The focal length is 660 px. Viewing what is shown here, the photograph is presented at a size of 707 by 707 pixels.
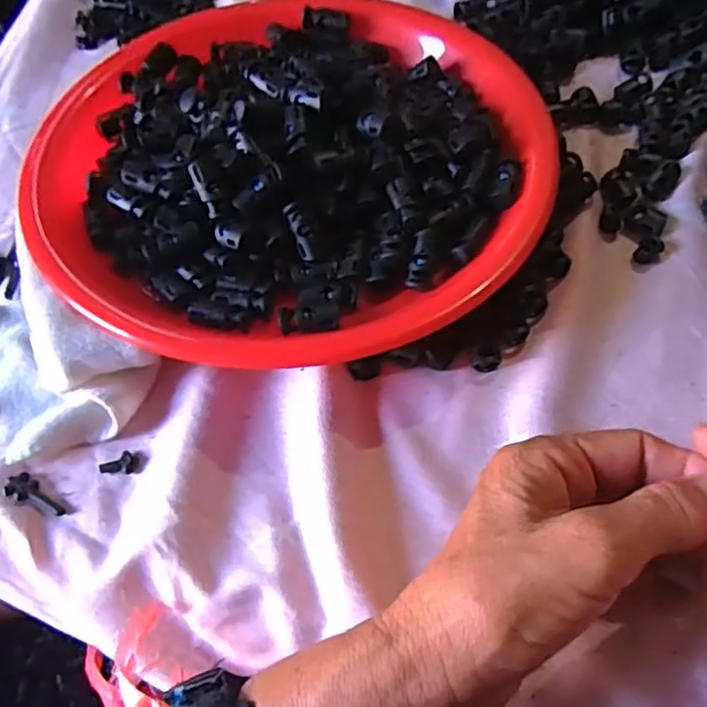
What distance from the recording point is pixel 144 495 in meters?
0.29

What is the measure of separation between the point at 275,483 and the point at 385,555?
2.34 inches

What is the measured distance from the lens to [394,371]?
12.45 inches

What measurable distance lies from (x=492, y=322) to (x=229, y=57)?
0.23m

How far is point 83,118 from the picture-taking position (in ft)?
1.23

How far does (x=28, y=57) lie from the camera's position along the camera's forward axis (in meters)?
0.44

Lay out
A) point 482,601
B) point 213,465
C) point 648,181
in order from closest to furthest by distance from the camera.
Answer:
point 482,601, point 213,465, point 648,181

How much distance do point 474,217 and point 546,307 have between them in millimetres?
56

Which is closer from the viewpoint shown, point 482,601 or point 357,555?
point 482,601

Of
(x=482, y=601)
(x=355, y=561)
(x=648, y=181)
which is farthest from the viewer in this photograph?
(x=648, y=181)

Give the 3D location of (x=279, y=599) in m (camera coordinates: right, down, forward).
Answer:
(-0.030, 0.101, 0.263)

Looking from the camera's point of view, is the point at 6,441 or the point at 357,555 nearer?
the point at 357,555

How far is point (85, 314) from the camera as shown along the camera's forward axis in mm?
297

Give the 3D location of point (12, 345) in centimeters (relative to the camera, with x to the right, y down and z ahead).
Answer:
(-16.1, -0.3, 32.5)

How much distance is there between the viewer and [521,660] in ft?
0.59

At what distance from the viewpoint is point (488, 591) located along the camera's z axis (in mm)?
181

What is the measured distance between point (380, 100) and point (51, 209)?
17.4 centimetres

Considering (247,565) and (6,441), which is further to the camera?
(6,441)

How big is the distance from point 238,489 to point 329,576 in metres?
0.06

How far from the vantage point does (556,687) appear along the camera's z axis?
0.24 metres

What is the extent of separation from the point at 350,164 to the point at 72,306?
14.2cm

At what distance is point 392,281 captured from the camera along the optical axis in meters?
0.32

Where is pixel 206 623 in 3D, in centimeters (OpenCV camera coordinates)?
(-6.2, 11.4, 27.1)
